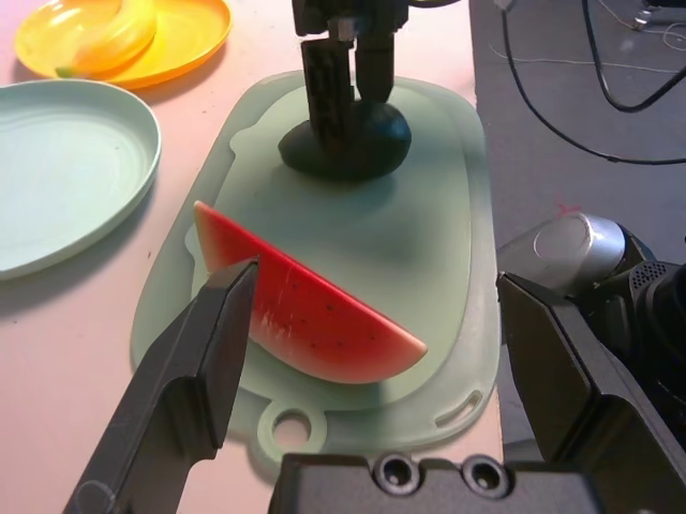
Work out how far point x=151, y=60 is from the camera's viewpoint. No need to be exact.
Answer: 0.37m
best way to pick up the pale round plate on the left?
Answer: Grip it by the raised rim and keep it level as you lift.
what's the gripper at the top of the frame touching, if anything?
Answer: Its fingers are on a dark, rounded object.
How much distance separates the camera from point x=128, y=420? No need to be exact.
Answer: 0.07m
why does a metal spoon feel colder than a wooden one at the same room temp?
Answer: Metal conducts heat away from your hand faster than wood does.
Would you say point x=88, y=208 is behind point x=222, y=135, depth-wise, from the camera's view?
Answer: no
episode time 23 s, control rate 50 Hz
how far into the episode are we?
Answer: We're 23 s into the episode.
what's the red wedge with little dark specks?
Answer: Watermelon slice, looks like a toy
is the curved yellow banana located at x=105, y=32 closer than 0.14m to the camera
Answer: no
